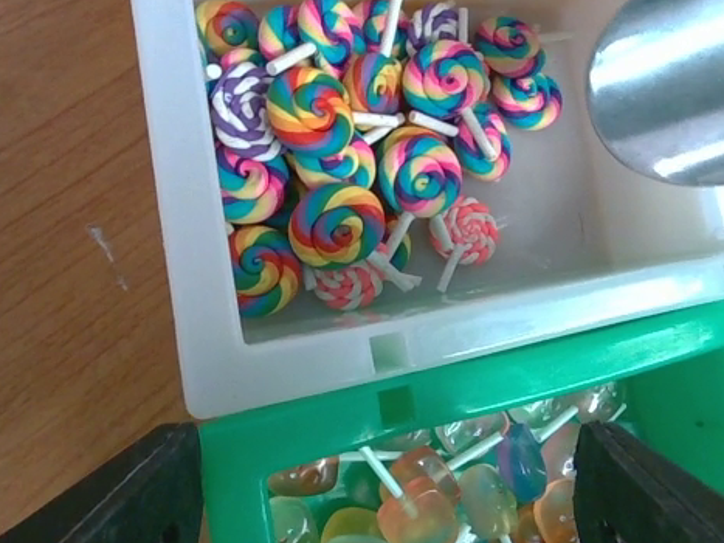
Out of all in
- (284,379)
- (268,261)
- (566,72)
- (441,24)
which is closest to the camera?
(284,379)

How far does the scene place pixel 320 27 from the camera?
0.17 meters

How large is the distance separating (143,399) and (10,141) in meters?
0.08

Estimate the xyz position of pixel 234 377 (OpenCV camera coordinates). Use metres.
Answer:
(-0.021, 0.018, 0.103)

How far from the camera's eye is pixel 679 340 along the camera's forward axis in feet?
0.45

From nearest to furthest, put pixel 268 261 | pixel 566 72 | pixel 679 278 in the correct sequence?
pixel 679 278 < pixel 268 261 < pixel 566 72

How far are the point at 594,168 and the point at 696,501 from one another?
178mm

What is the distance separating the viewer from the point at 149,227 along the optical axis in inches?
6.85

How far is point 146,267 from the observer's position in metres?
0.17

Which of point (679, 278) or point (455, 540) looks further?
point (455, 540)

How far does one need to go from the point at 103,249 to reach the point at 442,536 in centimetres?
12.5

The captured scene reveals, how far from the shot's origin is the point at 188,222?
10.3cm

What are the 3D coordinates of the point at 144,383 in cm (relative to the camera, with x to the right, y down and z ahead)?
(-6.0, 3.1, 17.0)

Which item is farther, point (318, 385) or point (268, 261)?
point (268, 261)

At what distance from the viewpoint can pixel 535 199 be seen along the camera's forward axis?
0.704 ft

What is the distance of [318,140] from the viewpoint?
0.540ft

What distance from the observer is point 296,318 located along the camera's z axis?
0.582ft

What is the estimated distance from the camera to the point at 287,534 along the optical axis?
168 mm

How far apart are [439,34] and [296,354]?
132 millimetres

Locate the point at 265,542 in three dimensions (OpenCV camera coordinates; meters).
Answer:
(-0.017, 0.048, 0.110)

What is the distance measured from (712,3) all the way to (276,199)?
0.12 metres

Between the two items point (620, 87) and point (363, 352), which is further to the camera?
point (620, 87)

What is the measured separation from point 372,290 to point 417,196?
0.103 feet
